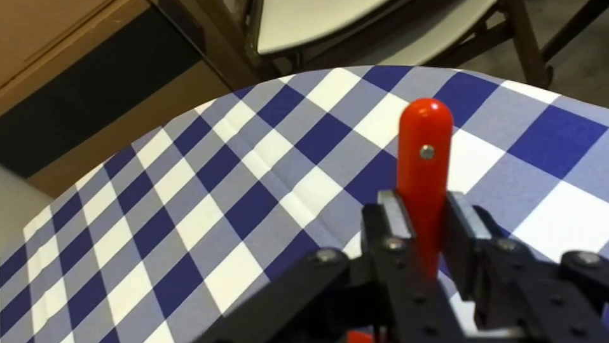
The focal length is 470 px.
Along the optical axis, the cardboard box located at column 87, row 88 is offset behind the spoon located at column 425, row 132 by 37 inches.
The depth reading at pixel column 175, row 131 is 22 inches.
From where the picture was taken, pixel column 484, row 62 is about 50 inches away.
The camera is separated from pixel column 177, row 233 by 18 inches.
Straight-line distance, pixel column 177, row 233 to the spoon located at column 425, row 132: 13 inches.
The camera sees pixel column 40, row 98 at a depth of 43 inches.
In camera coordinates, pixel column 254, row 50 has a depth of 35 inches.
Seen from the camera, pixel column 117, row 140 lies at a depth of 47 inches.
